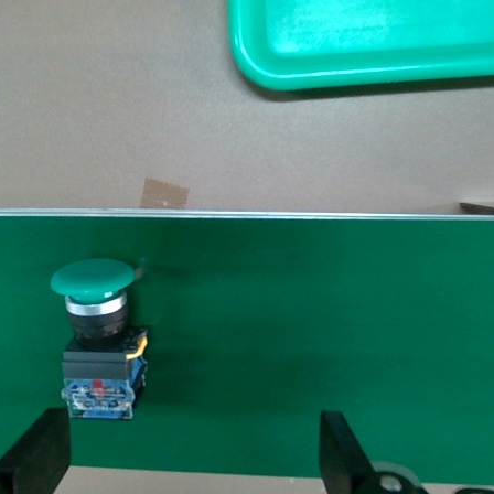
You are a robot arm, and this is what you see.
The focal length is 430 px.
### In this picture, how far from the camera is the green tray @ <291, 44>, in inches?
About 9.9 inches from the camera.

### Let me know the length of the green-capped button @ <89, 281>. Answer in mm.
Somewhere around 38 millimeters.

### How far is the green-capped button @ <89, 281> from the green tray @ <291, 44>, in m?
Roughly 0.181 meters.

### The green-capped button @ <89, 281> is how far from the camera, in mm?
That's 202 millimeters.

